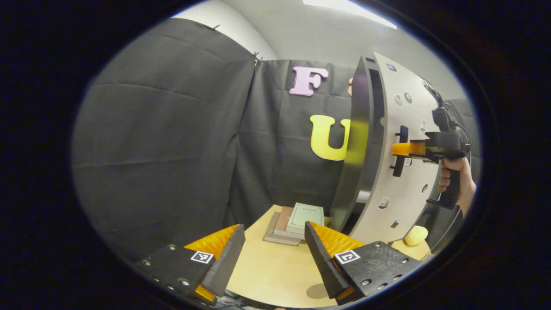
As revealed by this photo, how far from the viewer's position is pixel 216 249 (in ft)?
0.280

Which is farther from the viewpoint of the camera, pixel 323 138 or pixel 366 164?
pixel 323 138

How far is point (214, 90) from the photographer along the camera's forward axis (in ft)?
2.355

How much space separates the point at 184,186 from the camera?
64.1 cm

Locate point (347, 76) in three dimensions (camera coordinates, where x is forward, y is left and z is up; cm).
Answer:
(80.8, -58.4, 73.6)

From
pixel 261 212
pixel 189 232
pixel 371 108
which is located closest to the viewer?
pixel 371 108

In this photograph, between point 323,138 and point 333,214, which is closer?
point 333,214

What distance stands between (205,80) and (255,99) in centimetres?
41.6

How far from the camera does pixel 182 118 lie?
0.585 metres

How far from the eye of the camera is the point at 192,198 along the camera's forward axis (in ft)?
2.240

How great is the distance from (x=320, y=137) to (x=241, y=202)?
0.796 m

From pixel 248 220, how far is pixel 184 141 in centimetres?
82.6

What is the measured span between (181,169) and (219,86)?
0.629 metres

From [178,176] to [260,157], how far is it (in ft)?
1.819

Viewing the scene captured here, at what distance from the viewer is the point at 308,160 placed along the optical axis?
875 mm

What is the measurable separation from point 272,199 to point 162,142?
83.2 cm

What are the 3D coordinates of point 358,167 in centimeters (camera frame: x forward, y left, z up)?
(42.2, -29.7, -4.1)

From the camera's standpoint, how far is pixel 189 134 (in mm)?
638

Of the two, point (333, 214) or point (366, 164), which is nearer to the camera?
point (366, 164)

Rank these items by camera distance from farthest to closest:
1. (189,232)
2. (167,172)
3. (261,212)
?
1. (261,212)
2. (189,232)
3. (167,172)

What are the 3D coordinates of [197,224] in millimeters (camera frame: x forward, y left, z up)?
(701, 507, -510)

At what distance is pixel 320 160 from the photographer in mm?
851

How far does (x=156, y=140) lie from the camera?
0.480 m
